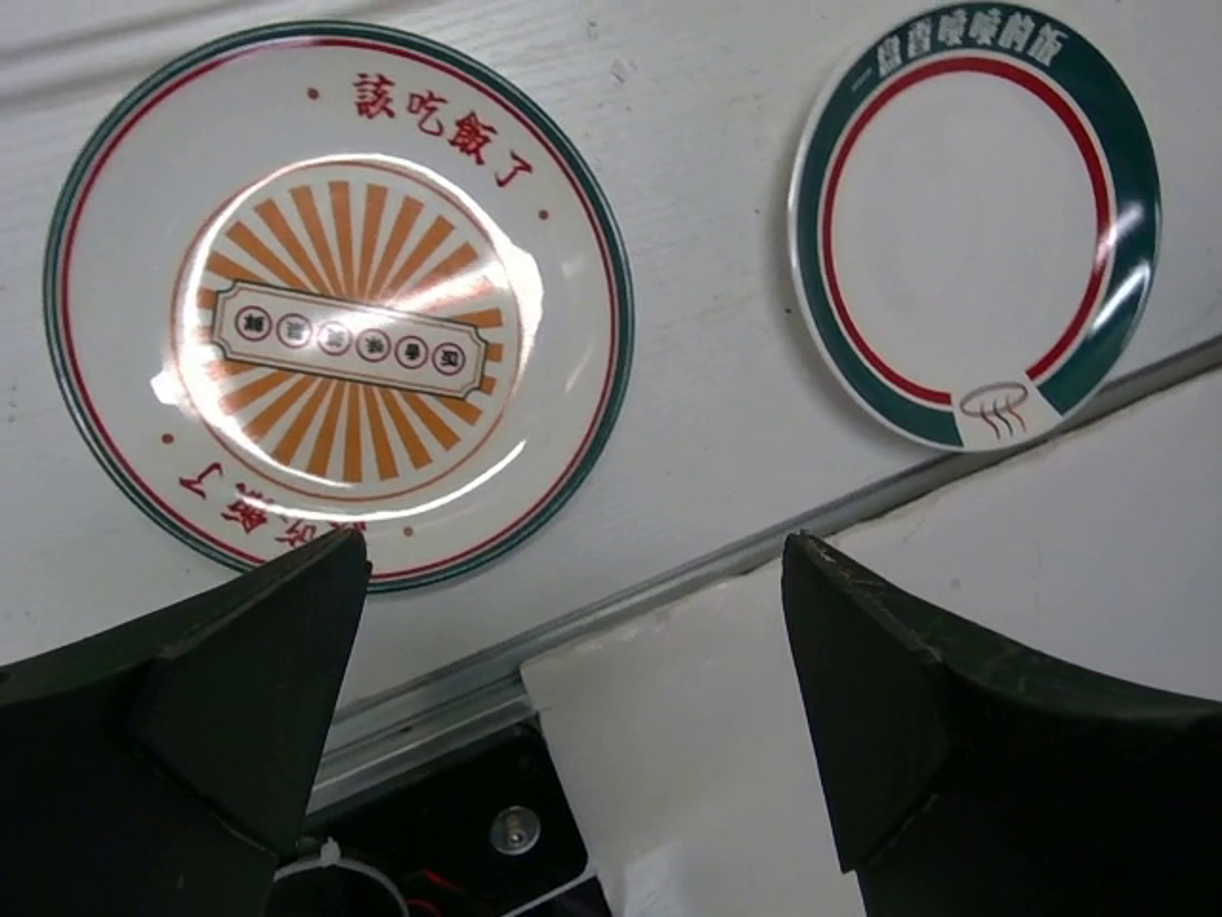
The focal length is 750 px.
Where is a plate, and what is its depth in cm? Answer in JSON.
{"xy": [337, 277], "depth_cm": 24.7}
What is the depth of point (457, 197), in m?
0.252
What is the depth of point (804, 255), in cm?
28.7
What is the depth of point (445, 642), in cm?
28.4
